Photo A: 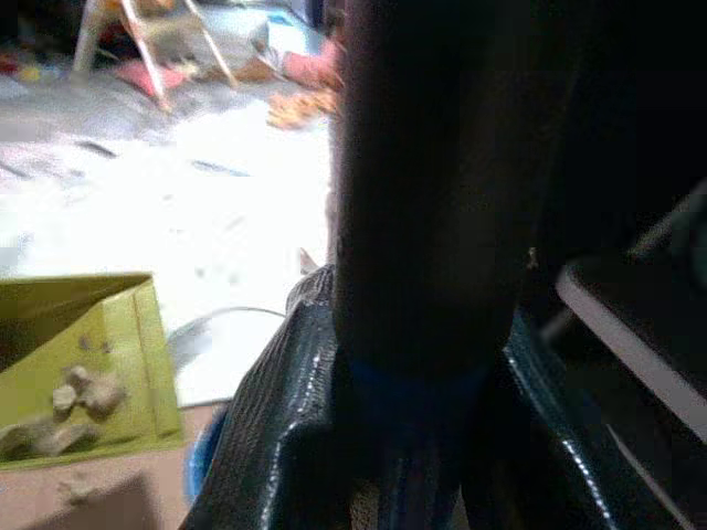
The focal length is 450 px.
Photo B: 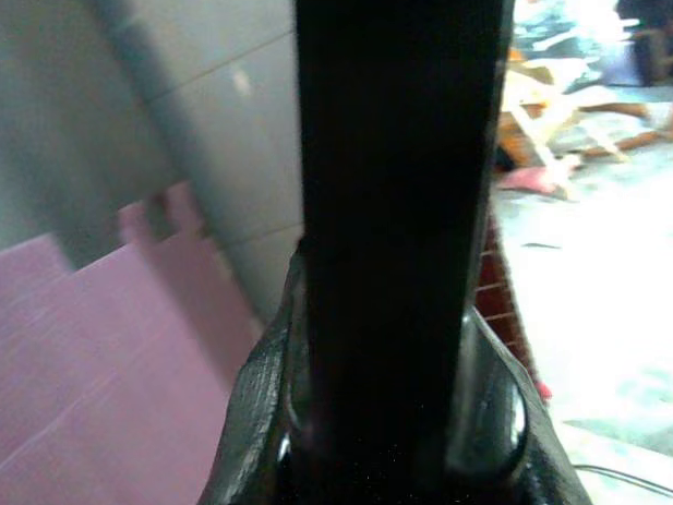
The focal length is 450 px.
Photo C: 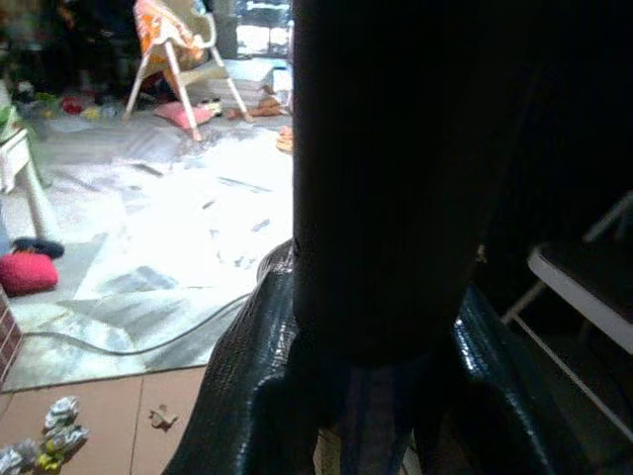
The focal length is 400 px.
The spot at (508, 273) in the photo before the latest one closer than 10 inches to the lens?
Nope.
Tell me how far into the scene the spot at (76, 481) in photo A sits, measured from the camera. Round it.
Approximately 30 inches.
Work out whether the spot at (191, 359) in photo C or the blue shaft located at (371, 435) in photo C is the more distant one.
The spot at (191, 359) in photo C is further.
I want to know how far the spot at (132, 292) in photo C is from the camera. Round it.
I'd say 47 inches.
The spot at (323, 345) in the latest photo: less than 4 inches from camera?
Yep.
